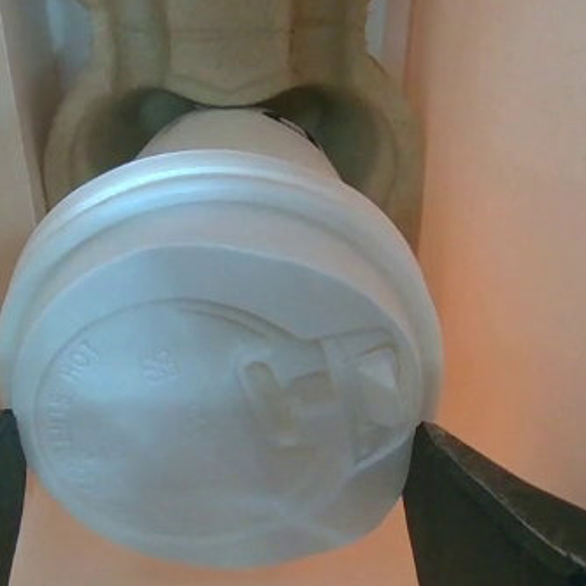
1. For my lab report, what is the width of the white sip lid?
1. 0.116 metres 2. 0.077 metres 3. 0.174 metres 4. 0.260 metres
2
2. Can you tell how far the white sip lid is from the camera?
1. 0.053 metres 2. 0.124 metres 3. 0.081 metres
2
